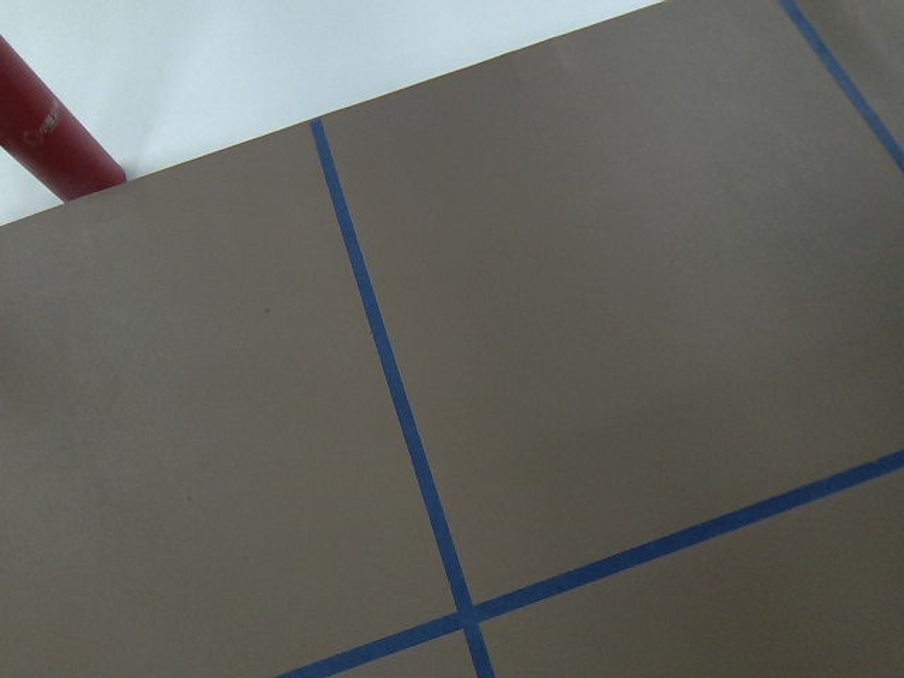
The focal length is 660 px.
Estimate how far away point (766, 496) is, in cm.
40.7
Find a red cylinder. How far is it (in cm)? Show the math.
Position in the image: (51, 119)
Endpoints: (11, 155), (65, 106)
Size in pixels = sqrt((65 - 11)**2 + (155 - 106)**2) = 73 px
Actual size ~ 6.3 cm
Distance = focal length * actual size / size in pixels = 660 * 6.3 / 73 = 57.0 cm
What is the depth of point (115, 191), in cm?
54.2
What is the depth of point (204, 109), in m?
0.68
